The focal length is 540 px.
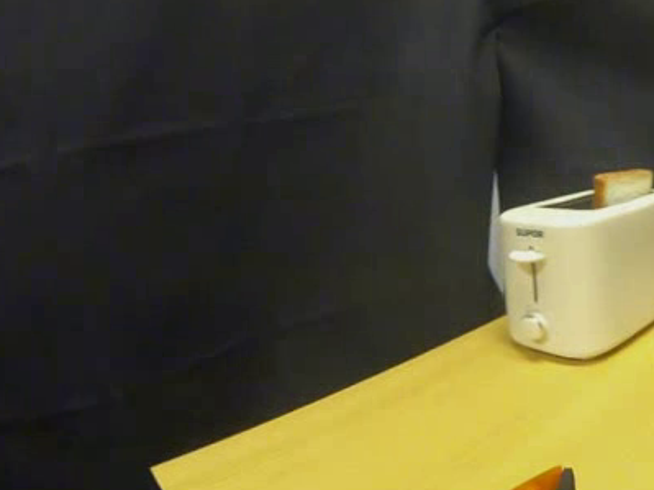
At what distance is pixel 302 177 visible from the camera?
0.810 m

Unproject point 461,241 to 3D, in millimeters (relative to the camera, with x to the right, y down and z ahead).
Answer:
(239, -6, 932)

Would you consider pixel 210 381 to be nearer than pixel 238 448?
No

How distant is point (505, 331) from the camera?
0.583m

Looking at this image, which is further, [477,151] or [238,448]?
[477,151]

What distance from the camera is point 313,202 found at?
2.693 ft

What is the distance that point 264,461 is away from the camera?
1.423 ft

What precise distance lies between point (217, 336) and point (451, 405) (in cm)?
43.5

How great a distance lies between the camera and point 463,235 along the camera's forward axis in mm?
932

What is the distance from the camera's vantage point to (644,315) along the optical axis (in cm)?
47.6

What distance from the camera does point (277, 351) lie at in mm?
824

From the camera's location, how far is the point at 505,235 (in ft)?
1.591

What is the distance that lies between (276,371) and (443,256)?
0.364 m

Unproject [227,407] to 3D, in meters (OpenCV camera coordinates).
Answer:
(-0.178, 0.268, 0.798)

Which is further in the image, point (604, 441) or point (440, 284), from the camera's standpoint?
point (440, 284)

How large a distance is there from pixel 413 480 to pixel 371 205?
1.863ft

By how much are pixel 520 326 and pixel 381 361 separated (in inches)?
16.73
